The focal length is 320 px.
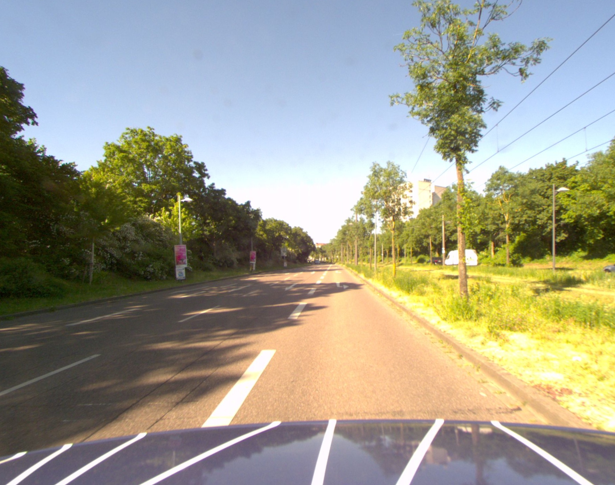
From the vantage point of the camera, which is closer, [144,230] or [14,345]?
[14,345]

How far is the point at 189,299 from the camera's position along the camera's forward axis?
14968mm

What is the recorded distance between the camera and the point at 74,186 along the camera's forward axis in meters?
20.6

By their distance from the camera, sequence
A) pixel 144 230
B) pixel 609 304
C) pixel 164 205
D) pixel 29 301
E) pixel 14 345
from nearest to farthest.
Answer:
1. pixel 14 345
2. pixel 609 304
3. pixel 29 301
4. pixel 144 230
5. pixel 164 205

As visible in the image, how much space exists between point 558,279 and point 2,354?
20083mm

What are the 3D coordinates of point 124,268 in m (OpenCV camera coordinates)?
(-13.03, 1.95, 24.02)

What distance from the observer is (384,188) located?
14231mm

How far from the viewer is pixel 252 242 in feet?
166

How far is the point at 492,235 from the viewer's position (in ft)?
167

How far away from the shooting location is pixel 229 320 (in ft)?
30.2

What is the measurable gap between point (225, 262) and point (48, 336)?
34.0 metres

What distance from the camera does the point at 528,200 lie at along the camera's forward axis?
23539 millimetres

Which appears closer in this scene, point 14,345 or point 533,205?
point 14,345

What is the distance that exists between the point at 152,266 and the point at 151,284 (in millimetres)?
1985

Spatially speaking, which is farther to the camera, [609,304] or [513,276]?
[513,276]

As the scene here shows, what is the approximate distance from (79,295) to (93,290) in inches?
54.7

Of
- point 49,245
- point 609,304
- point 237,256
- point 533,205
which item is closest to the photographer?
point 609,304

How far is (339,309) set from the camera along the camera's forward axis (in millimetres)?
10370

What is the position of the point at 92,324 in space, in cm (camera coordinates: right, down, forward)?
(-621, 243, 968)

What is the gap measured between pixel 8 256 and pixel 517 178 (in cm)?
3405

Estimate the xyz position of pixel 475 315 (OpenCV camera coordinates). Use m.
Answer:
(3.39, 1.47, 6.00)

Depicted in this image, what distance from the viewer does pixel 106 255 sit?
22.3 m

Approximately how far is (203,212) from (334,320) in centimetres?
3595
